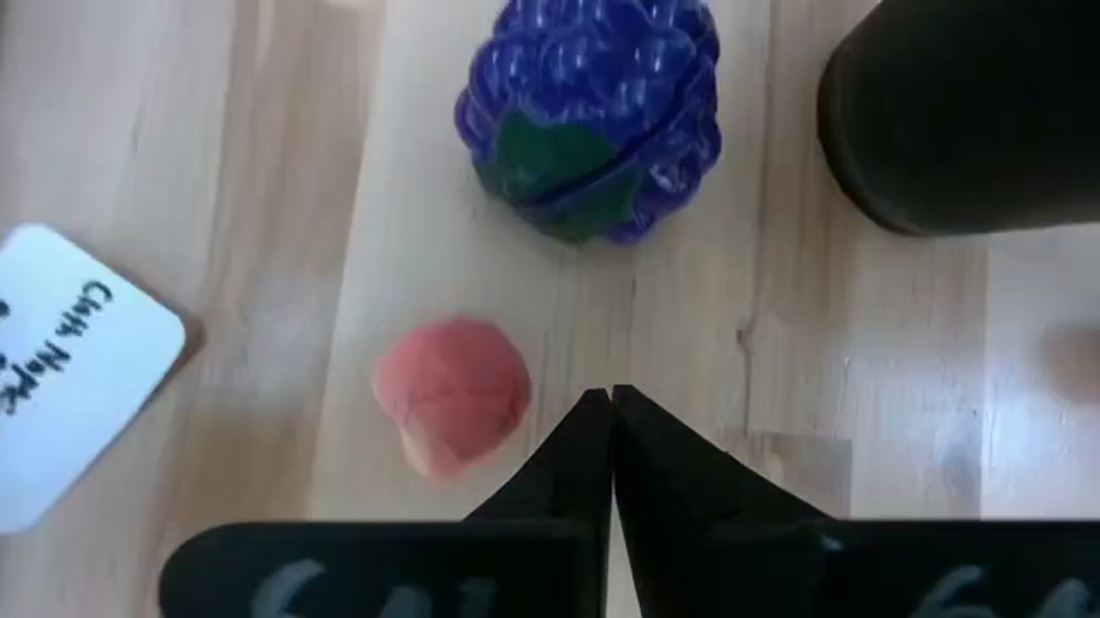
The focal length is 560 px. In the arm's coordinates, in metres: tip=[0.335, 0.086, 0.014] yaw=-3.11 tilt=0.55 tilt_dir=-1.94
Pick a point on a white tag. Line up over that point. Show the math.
White tag: pixel (61, 392)
Where the gripper would land: (584, 410)
Error right in the picture ≈ -0.099 m
Error up in the picture ≈ 0.004 m
Picture right, in the arm's axes = (cos(yaw), sin(yaw)) = (cos(-3.11), sin(-3.11)) = (-1.000, -0.032)
Picture up, in the arm's axes = (-sin(yaw), cos(yaw)) = (0.032, -1.000)
Move = error right × picture right + error up × picture up = -0.099 × (-1.000, -0.032) + 0.004 × (0.032, -1.000) = (0.099, -0.001) m
Goal = tip + move = (0.335, 0.086) + (0.099, -0.001) = (0.434, 0.085) m
Distance to move = √(0.099² + (-0.001)²) = 0.099 m
Lined up before moving (within 0.02 m)? 0.099 ≥ 0.02, so no
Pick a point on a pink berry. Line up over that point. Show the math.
Pink berry: pixel (452, 392)
Where the gripper would land: (584, 410)
Error right in the picture ≈ -0.030 m
Error up in the picture ≈ 0.004 m
Picture right, in the arm's axes = (cos(yaw), sin(yaw)) = (cos(-3.11), sin(-3.11)) = (-1.000, -0.032)
Picture up, in the arm's axes = (-sin(yaw), cos(yaw)) = (0.032, -1.000)
Move = error right × picture right + error up × picture up = -0.030 × (-1.000, -0.032) + 0.004 × (0.032, -1.000) = (0.030, -0.003) m
Goal = tip + move = (0.335, 0.086) + (0.030, -0.003) = (0.365, 0.083) m
Distance to move = √(0.030² + (-0.003)²) = 0.030 m
Lined up before moving (within 0.02 m)? 0.030 ≥ 0.02, so no
